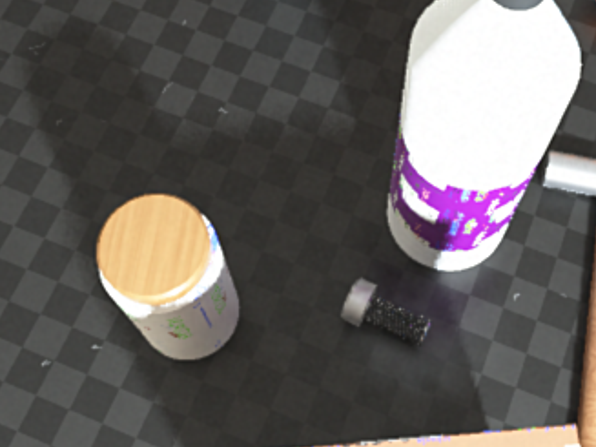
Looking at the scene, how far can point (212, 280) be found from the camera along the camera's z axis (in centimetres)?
54.0

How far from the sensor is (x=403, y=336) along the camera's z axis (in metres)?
0.64

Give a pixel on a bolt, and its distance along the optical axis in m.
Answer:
(381, 312), 0.635 m

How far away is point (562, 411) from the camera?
2.072 feet

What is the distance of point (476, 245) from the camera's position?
62.3 cm

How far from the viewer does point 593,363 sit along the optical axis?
619mm

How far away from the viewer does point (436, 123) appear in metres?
0.47

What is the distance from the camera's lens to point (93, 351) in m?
0.66

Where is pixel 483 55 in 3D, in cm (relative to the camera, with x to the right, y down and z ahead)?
(8.8, -7.9, 42.5)

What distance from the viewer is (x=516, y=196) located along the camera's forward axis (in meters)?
0.56

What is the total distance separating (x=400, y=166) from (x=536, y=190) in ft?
0.54

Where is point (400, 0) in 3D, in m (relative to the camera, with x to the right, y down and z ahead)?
(0.085, -0.184, 0.749)
